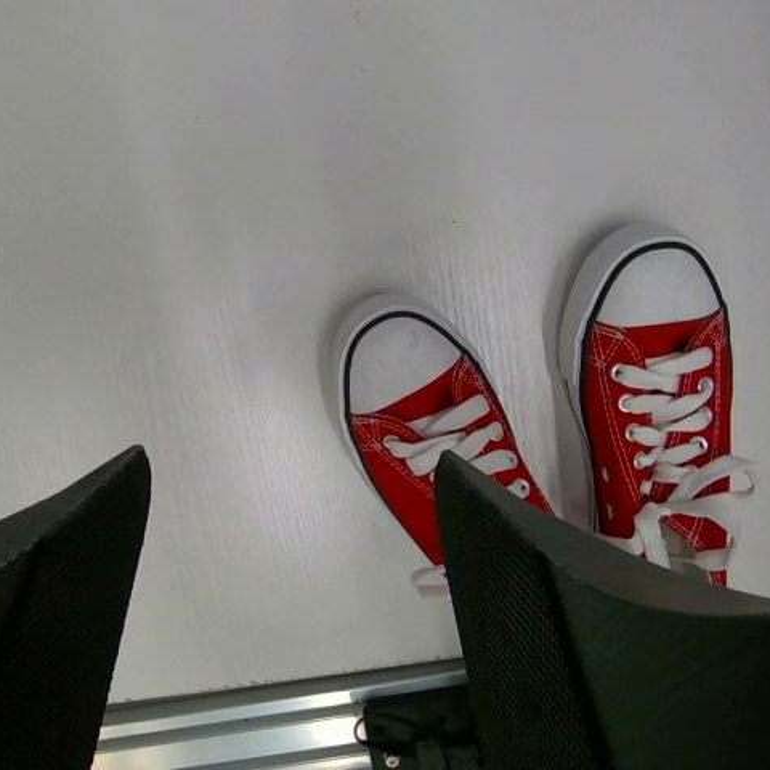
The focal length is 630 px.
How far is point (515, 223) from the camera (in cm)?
35.9
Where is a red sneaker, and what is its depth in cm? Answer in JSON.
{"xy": [645, 364], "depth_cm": 32.5}
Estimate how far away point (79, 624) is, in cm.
10.1
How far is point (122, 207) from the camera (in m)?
0.360
